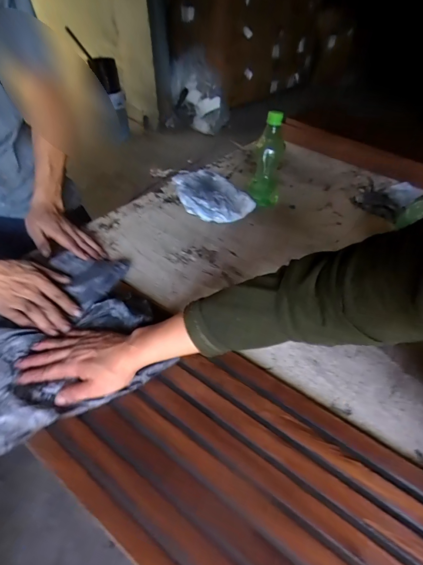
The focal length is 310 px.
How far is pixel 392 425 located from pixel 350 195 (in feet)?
1.936

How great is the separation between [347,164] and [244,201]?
16.09 inches

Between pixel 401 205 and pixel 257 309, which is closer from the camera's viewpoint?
pixel 257 309

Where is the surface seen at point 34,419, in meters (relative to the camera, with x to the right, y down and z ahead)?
(-0.207, 0.160, 0.368)

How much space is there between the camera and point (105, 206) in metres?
2.209

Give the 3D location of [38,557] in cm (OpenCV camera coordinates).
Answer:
(-50.1, 79.6, 91.2)

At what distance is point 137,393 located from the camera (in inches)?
16.14

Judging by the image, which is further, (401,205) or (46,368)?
(401,205)

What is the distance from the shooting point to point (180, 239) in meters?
0.647

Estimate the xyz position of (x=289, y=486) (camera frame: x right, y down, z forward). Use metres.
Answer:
(0.086, 0.225, 0.347)

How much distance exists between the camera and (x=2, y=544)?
3.056ft

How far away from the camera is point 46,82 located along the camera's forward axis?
181.9 centimetres

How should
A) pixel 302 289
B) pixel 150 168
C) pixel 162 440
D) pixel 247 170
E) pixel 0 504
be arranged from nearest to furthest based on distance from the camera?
pixel 302 289
pixel 162 440
pixel 247 170
pixel 0 504
pixel 150 168

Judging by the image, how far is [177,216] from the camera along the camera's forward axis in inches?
27.57

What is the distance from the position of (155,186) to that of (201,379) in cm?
212.6

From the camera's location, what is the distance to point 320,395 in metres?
0.433

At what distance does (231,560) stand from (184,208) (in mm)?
609

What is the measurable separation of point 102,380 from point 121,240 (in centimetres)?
33.5

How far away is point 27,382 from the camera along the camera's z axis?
1.319ft

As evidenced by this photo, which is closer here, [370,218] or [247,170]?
[370,218]

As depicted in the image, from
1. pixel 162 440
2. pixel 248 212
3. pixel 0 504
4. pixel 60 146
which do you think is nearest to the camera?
pixel 162 440

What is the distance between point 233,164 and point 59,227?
0.510 m

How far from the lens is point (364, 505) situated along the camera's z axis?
338mm
